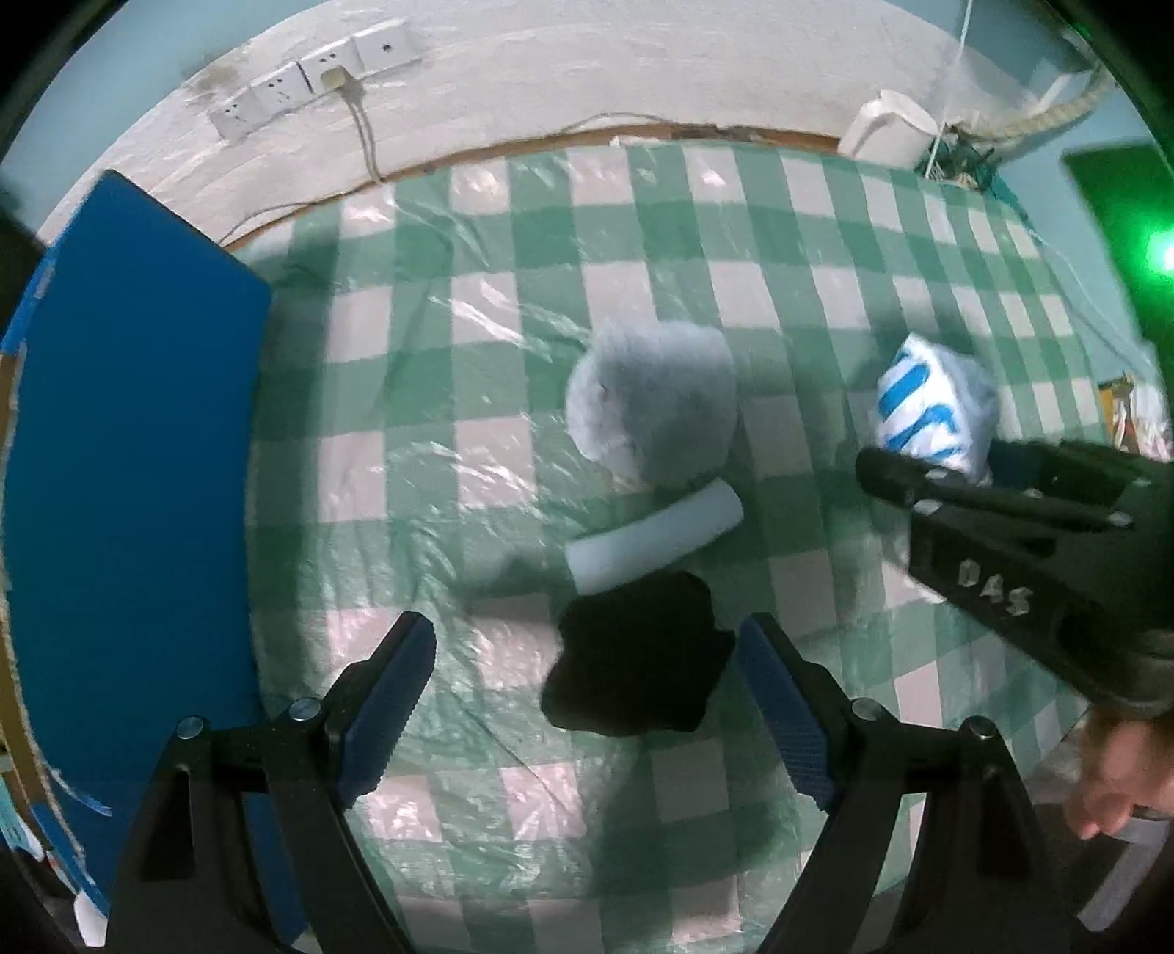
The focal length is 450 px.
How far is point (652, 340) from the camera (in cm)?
12.9
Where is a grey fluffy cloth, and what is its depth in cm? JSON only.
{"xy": [650, 395], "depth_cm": 13.1}
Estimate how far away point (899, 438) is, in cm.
12.6
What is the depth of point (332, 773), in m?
0.055
